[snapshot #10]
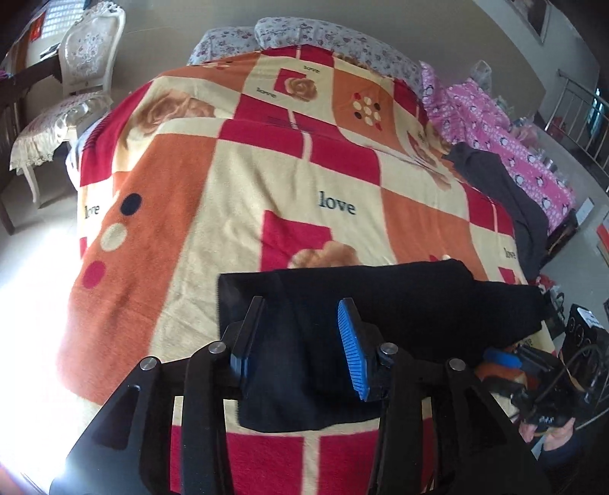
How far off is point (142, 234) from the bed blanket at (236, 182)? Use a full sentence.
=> As the crow flies, the bed blanket at (236, 182) to point (142, 234) is 0.134 m.
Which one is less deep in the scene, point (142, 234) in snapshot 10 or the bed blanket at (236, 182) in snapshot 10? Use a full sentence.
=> Checking point (142, 234) in snapshot 10 against the bed blanket at (236, 182) in snapshot 10, the one with less depth is point (142, 234) in snapshot 10.
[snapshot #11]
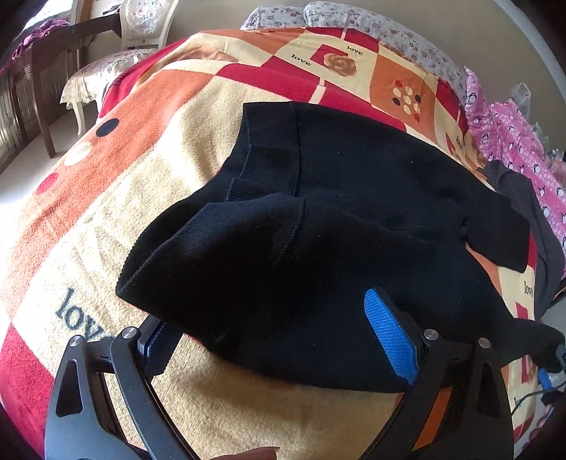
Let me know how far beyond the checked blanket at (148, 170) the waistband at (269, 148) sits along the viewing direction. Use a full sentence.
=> Taking the checked blanket at (148, 170) as the reference, the waistband at (269, 148) is farther away by 0.031 m.
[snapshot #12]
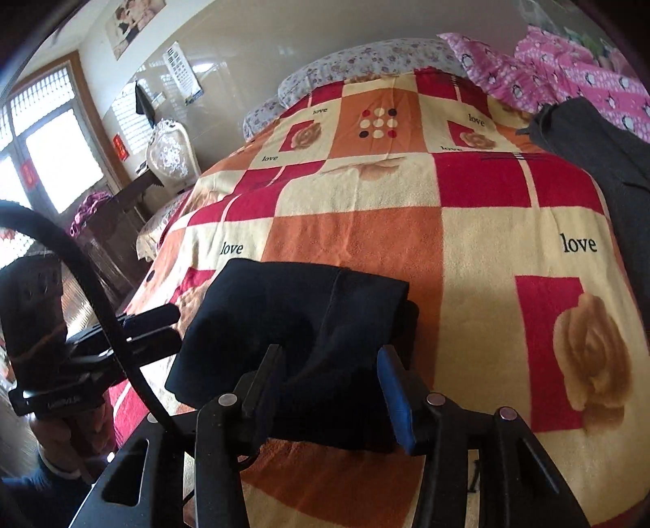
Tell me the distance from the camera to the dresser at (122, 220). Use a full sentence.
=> Relative to the camera, the dresser at (122, 220) sits at a depth of 1.830 m.
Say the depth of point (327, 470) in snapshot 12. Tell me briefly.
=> Point (327, 470) in snapshot 12 is at a depth of 0.147 m.
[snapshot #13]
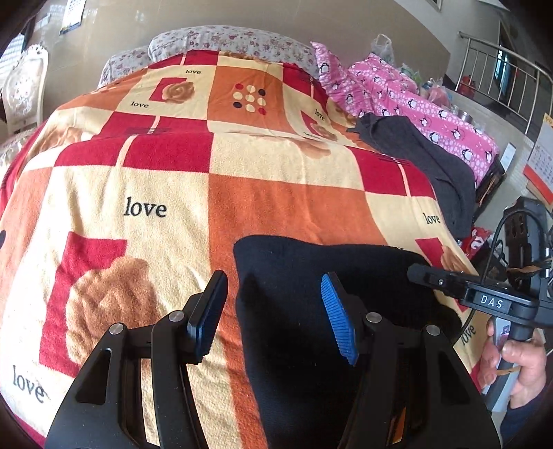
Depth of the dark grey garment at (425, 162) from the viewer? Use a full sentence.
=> Looking through the camera, the dark grey garment at (425, 162) is about 0.577 m away.
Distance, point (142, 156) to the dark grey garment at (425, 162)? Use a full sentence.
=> The real-world distance between point (142, 156) and the dark grey garment at (425, 162) is approximately 0.790 m.
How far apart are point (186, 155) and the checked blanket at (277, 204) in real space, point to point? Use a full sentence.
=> distance from point (186, 155) to the checked blanket at (277, 204) is roughly 0.139 m
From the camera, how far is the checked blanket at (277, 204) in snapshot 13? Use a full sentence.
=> From the look of it, the checked blanket at (277, 204) in snapshot 13 is 0.278 m from the camera.
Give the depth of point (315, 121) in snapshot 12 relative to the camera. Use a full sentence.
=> Point (315, 121) in snapshot 12 lies at roughly 0.707 m from the camera.
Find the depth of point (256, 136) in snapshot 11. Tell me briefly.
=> The depth of point (256, 136) in snapshot 11 is 0.199 m.
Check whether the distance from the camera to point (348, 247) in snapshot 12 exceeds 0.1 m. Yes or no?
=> yes
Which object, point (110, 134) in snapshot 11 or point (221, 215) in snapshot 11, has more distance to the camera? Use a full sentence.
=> For point (110, 134) in snapshot 11 versus point (221, 215) in snapshot 11, the deeper object is point (110, 134) in snapshot 11.
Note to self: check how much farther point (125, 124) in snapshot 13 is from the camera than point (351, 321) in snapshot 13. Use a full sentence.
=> Behind point (351, 321) in snapshot 13, at a greater camera distance, sits point (125, 124) in snapshot 13, by 0.291 m.
